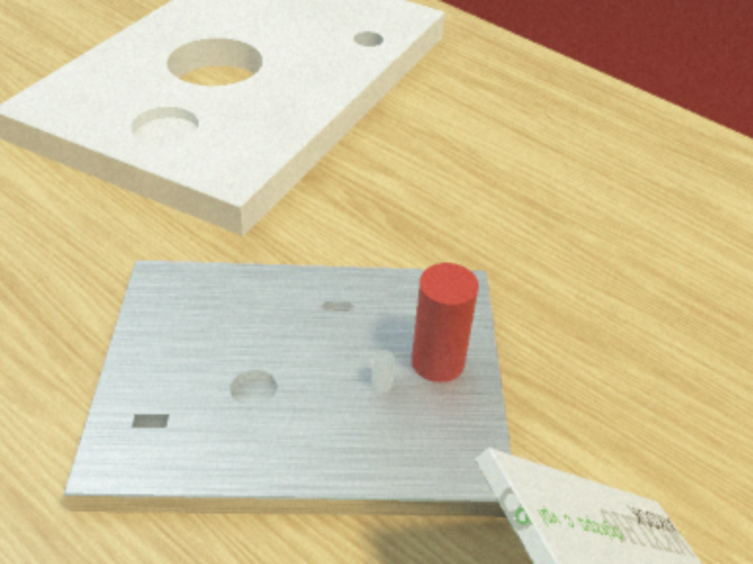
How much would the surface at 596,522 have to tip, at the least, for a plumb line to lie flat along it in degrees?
46
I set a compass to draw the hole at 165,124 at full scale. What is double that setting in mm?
28
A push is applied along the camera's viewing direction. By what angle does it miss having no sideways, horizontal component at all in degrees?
46
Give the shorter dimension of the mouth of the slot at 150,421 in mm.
5
